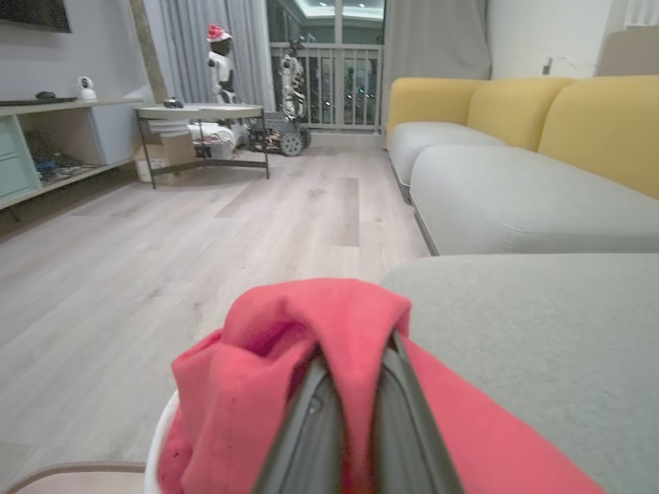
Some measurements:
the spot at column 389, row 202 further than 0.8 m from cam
yes
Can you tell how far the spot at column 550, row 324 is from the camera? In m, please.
0.38
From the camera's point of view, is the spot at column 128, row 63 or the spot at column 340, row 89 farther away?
spot at column 340, row 89
